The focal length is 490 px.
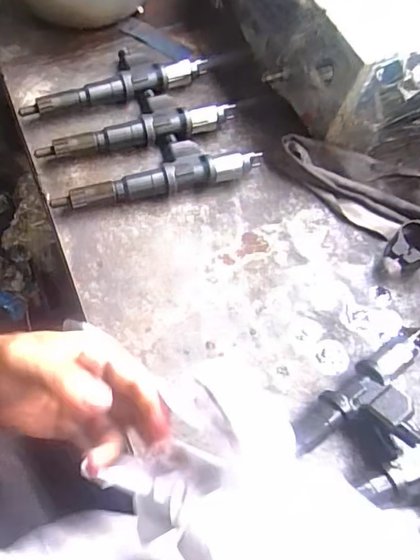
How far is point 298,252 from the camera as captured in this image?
48.9 centimetres

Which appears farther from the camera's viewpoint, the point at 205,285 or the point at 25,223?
the point at 25,223

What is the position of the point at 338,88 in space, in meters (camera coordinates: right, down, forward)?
(0.114, -0.178, 0.498)

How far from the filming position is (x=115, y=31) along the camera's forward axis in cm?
58.9

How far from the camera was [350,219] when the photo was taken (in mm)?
517

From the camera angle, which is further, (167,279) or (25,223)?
(25,223)

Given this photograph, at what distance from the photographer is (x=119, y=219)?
479 millimetres

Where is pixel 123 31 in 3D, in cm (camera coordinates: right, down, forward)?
(-10.9, -29.5, 59.3)

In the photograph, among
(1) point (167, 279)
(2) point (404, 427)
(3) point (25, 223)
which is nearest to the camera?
(2) point (404, 427)

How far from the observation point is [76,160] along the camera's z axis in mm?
502

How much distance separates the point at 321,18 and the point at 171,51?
0.615ft

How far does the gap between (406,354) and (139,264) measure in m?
0.240

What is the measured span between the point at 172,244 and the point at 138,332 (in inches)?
3.79

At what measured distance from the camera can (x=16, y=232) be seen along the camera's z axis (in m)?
0.780

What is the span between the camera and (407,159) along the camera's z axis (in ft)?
1.854

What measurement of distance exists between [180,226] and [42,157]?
0.161m

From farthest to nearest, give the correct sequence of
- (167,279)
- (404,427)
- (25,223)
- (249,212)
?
1. (25,223)
2. (249,212)
3. (167,279)
4. (404,427)

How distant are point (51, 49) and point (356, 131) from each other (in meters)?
0.354

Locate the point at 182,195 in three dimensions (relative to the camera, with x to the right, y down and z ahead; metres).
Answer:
(-0.032, -0.083, 0.498)

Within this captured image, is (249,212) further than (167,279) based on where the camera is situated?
Yes

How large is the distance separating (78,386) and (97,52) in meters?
0.463

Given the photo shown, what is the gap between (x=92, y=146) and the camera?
500 millimetres

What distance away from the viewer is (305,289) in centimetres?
47.1
